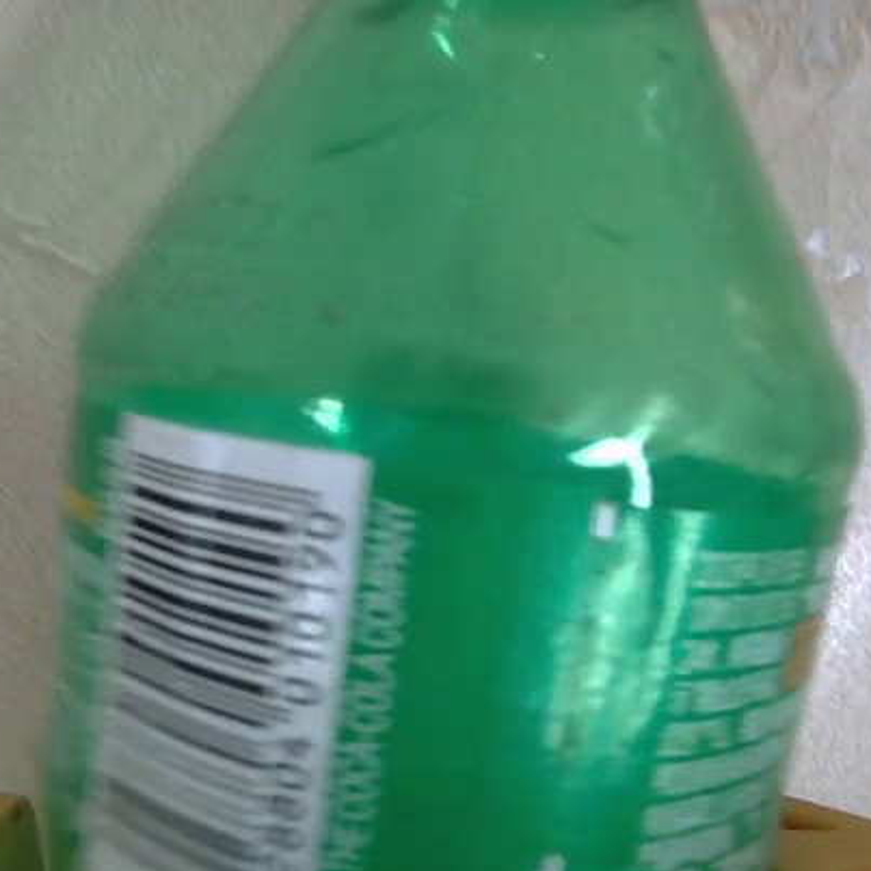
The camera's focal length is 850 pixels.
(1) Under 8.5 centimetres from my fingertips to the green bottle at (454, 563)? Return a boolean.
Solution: True
